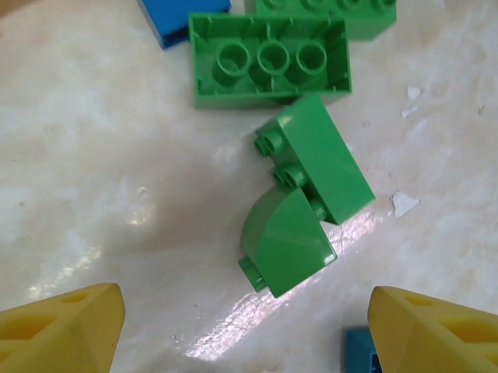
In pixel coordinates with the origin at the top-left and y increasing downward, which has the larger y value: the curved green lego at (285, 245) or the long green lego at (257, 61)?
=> The curved green lego
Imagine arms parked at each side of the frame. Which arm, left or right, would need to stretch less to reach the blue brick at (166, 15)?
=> Left
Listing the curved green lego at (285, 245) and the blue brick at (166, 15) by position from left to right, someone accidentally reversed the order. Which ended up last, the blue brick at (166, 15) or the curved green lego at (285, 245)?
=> The blue brick
